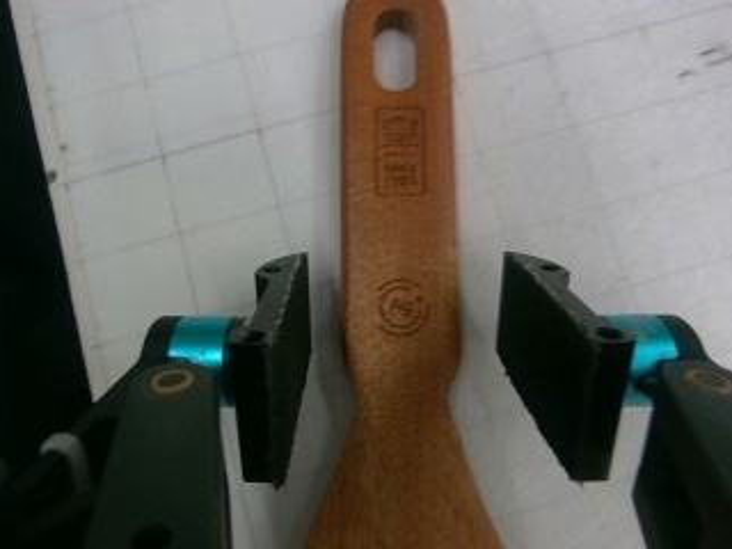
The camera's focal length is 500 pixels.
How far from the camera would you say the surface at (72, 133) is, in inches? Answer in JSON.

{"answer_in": 4.5}

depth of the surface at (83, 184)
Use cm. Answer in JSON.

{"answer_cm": 11.3}

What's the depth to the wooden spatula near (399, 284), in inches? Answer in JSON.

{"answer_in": 4.0}

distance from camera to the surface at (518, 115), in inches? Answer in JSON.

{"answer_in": 4.6}

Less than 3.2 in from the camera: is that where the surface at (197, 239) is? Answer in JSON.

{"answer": false}

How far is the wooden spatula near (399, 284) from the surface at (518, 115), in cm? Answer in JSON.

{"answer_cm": 5.0}

